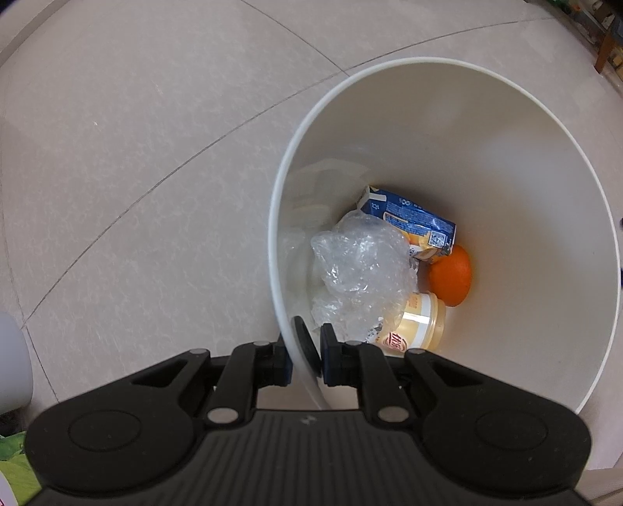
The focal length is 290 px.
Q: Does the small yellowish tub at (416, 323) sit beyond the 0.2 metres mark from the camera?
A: Yes
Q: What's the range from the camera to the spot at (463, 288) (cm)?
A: 30.0
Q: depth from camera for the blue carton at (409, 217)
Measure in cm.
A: 28.8
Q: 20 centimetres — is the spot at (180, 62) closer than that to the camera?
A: No
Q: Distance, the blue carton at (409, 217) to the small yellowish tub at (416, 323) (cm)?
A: 10.9
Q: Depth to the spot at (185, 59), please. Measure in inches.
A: 17.3
